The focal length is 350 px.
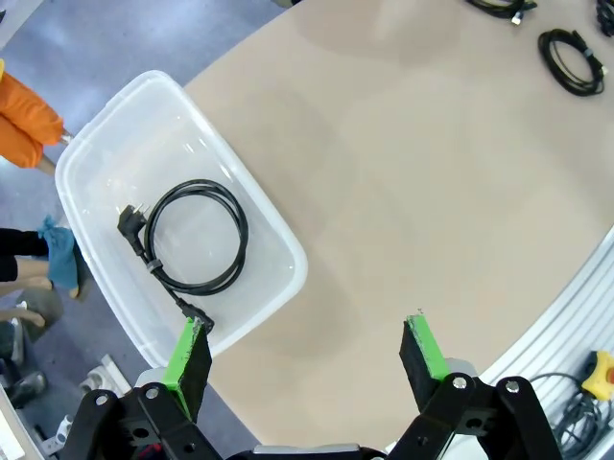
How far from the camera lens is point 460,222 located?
0.423m

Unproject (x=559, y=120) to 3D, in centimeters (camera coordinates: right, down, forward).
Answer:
(39.2, -17.9, 41.4)

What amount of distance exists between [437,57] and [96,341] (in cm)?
174.1

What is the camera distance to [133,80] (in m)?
0.371

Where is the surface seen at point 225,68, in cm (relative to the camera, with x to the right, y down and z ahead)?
(-12.4, -25.8, 48.4)

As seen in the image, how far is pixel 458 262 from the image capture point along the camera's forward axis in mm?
419

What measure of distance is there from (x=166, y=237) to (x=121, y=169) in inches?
5.21

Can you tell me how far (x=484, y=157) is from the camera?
42.5cm

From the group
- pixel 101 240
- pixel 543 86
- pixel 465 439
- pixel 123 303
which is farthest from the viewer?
pixel 465 439

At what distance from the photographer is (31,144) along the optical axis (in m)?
1.110

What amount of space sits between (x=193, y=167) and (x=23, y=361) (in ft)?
6.622

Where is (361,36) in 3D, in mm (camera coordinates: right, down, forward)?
(83, -301, 462)

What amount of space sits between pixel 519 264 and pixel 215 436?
1.410 metres

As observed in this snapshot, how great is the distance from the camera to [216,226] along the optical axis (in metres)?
0.446

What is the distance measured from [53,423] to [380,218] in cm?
215.5

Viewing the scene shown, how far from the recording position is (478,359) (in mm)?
403

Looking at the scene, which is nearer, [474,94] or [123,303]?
[123,303]

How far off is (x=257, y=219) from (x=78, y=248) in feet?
4.946

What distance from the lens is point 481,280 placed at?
41.3cm

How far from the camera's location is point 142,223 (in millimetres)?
434

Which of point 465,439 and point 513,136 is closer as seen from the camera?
point 513,136

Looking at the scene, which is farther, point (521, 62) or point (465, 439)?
point (465, 439)

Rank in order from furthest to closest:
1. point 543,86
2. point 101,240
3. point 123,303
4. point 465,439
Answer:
1. point 465,439
2. point 543,86
3. point 101,240
4. point 123,303
